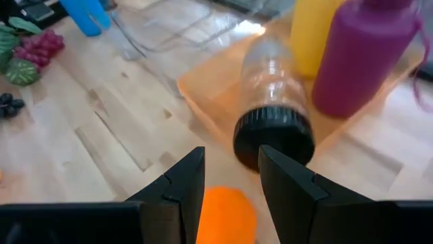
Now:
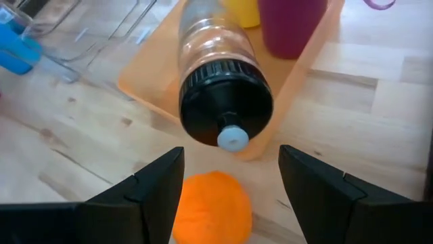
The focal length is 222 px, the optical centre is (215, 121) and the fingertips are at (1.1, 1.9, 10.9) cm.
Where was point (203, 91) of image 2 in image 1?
[262, 127]
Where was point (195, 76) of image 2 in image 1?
[256, 114]
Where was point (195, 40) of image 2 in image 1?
[263, 81]
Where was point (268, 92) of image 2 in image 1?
[312, 144]
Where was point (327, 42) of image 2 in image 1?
[367, 115]
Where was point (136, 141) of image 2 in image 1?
[170, 134]
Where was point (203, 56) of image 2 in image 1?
[267, 99]
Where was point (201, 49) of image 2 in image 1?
[266, 91]
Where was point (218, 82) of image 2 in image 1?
[275, 126]
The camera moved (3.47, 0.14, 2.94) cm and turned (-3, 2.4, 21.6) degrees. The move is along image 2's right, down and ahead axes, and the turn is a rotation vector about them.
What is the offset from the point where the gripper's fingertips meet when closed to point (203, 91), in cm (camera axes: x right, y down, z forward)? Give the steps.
In image 1: (262, 127)
Lens distortion: small
Corrected for the turn = (262, 127) rotated by (3, -2.4, -21.6) degrees = (249, 100)
Shift in x = 249 - 203 = 46 px
Pixels from centre = 249 - 215 = 34 px
Depth = (focal length × move right - pixels from centre × move ahead) / shift = (222 × 3.47 - 34 × 2.94) / 46 = (770.34 - 99.96) / 46 = 670.38 / 46 = 14.6 cm
Right of the camera = (x - centre x) × depth / focal length = (203 - 215) × 14.6 / 222 = -0.8 cm
Down from the camera = (y - centre y) × depth / focal length = (91 - 121) × 14.6 / 222 = -2.0 cm
Offset = (right, down, depth) - fingertips = (-0.8, -2.0, 14.6) - (1.1, 1.9, 10.9) = (-1.9, -3.9, 3.7) cm
Between the fingers? no
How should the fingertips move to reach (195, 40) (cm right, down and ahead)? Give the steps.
In image 1: (263, 81)
Lens distortion: small
Corrected for the turn = (263, 81) rotated by (3, -2.4, -21.6) degrees = (234, 56)
Shift in x = 234 - 195 = 39 px
Pixels from centre = 234 - 215 = 19 px
Depth = (focal length × move right - pixels from centre × move ahead) / shift = (222 × 3.47 - 19 × 2.94) / 39 = (770.34 - 55.86) / 39 = 714.48 / 39 = 18.3 cm
Right of the camera = (x - centre x) × depth / focal length = (195 - 215) × 18.3 / 222 = -1.6 cm
Down from the camera = (y - centre y) × depth / focal length = (40 - 121) × 18.3 / 222 = -6.7 cm
Offset = (right, down, depth) - fingertips = (-1.6, -6.7, 18.3) - (1.1, 1.9, 10.9) = (-2.7, -8.6, 7.4) cm
Between the fingers? no
